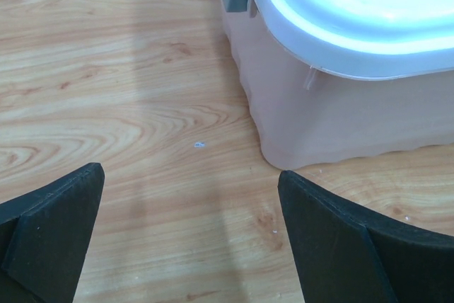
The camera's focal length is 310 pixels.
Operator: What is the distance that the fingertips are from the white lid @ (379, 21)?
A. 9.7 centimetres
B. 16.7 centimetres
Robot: A
